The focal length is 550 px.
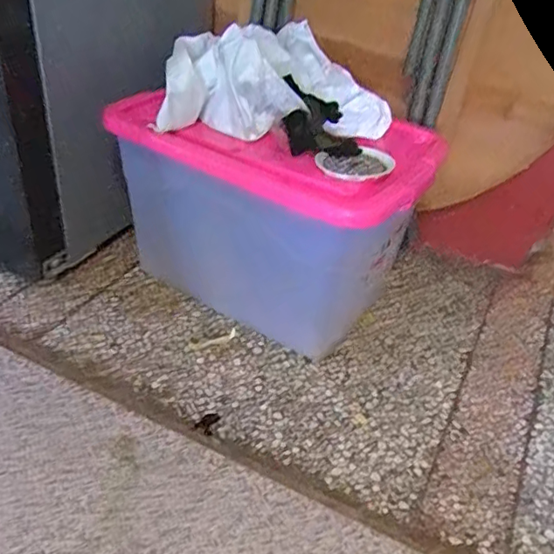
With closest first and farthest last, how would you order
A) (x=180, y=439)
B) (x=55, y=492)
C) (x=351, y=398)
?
1. (x=55, y=492)
2. (x=180, y=439)
3. (x=351, y=398)

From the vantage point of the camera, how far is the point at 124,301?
48.13 inches

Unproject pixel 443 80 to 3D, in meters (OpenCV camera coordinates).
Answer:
(0.377, -0.445, 1.248)

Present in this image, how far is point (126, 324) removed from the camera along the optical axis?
1175mm

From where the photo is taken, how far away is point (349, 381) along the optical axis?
111.3cm

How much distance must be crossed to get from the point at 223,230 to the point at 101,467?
20.57 inches

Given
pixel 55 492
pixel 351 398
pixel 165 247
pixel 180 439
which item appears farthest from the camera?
pixel 165 247

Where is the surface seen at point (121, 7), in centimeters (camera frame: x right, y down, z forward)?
(-21.6, -37.6, 76.7)

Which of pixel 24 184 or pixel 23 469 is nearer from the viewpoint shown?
pixel 23 469

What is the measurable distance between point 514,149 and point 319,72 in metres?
0.538

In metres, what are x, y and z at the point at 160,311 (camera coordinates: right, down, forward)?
(-0.259, 0.077, 1.225)

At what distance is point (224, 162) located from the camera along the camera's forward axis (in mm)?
1036

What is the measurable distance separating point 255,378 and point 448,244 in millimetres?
711

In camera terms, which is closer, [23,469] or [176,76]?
[23,469]

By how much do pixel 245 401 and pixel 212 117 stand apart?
0.556 meters

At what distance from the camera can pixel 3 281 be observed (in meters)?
1.226

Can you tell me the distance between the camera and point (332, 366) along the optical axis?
1.138m

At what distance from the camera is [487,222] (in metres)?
1.473

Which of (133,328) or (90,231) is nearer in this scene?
(133,328)

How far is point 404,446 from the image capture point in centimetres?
100.7

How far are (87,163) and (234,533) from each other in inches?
30.80

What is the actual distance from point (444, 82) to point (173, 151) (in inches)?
25.29

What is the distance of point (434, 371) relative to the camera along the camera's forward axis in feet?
3.825
